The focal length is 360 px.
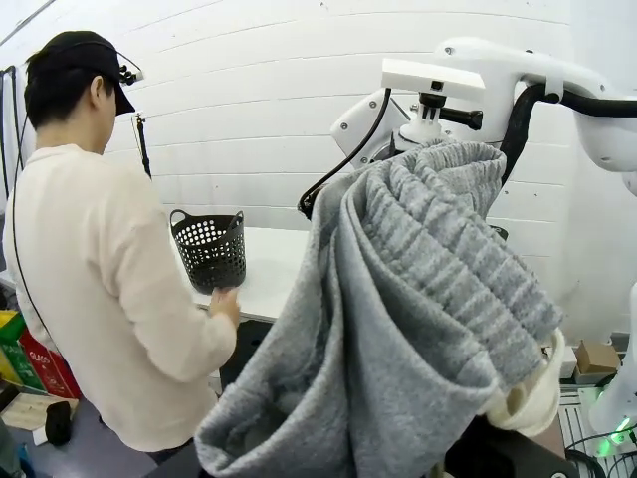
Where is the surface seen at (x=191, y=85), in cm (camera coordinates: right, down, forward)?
(-66.8, -84.6, 171.4)

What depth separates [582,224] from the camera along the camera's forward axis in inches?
56.61

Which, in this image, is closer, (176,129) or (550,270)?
(550,270)

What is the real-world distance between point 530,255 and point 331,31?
56.74 inches

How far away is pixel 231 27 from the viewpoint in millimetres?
1531

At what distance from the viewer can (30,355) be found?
153.9 cm

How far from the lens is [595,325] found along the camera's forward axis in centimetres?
161.2

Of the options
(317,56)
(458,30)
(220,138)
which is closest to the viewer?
(458,30)

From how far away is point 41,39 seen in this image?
176.8cm

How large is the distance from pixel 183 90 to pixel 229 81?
28.8 cm

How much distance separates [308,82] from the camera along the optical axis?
5.170 feet

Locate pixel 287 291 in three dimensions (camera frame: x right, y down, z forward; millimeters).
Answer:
(-90, 144, 1081)

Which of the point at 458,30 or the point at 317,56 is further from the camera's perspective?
the point at 317,56

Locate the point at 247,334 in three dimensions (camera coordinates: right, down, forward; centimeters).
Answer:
(-26.8, 34.7, 133.9)

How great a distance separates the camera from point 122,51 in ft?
5.572

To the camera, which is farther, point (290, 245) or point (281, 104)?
point (281, 104)

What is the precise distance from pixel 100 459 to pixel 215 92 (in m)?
1.975

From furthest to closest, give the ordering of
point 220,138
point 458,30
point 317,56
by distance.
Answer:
point 220,138 → point 317,56 → point 458,30

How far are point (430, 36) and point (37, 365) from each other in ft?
8.861

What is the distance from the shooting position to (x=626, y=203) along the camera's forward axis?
1.307 meters

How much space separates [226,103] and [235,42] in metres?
0.321

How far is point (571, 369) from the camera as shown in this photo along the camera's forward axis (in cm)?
134.9

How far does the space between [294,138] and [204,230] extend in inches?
30.44
